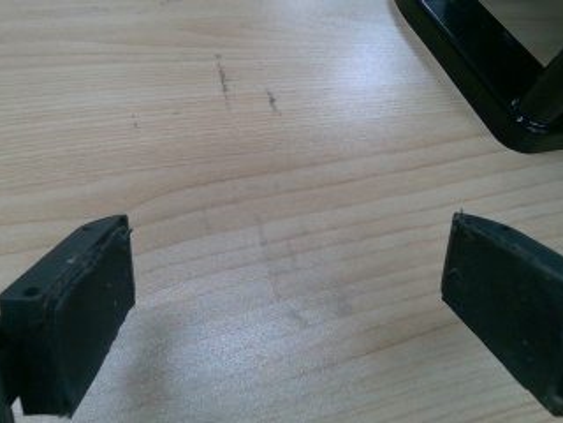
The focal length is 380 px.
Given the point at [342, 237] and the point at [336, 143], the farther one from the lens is the point at [336, 143].
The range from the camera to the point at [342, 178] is 0.161 m.
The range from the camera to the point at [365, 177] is 0.163 m.
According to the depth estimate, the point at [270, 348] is 0.120 m from the camera.
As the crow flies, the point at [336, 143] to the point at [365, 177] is 0.021 m.
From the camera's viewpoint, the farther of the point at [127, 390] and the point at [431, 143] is the point at [431, 143].
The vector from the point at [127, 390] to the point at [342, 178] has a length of 0.110 m.
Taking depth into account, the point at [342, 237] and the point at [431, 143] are 0.069 m apart.
